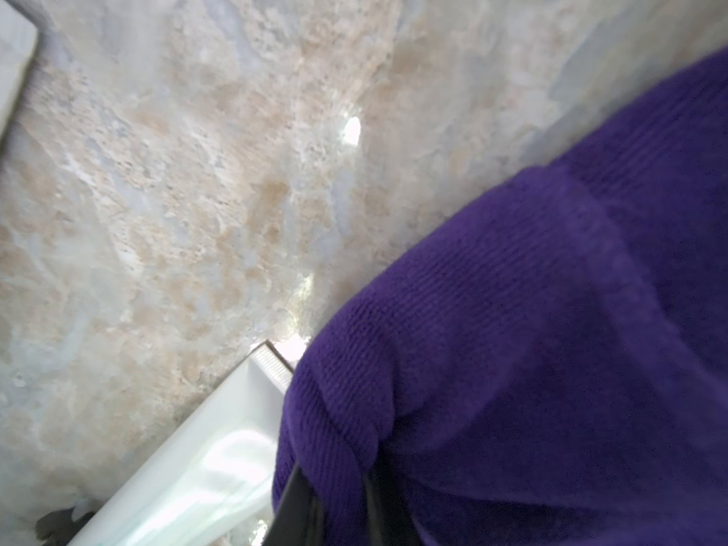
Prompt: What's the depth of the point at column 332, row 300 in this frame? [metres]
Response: 0.094 metres

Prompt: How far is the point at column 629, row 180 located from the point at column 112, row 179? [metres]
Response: 0.137 metres

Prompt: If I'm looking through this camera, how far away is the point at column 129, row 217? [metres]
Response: 0.091 metres

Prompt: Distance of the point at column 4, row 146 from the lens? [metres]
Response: 0.087 metres

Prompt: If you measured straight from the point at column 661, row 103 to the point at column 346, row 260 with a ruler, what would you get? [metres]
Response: 0.079 metres

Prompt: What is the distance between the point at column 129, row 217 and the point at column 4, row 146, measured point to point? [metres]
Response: 0.041 metres

